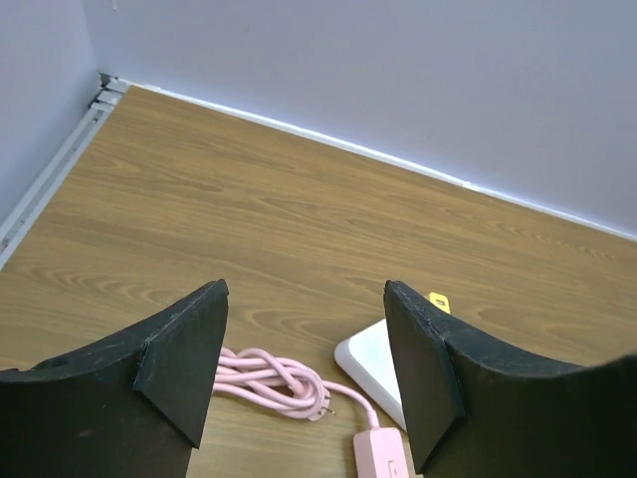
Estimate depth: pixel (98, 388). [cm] Approximately 6.6 cm.
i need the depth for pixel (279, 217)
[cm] It's 51.7 cm away.
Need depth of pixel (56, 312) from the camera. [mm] Around 380 mm.
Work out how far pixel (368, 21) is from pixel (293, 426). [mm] I'd say 481 mm.
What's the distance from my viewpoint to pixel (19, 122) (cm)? Its depth is about 44.5 cm.
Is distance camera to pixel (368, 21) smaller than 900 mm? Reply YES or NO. YES
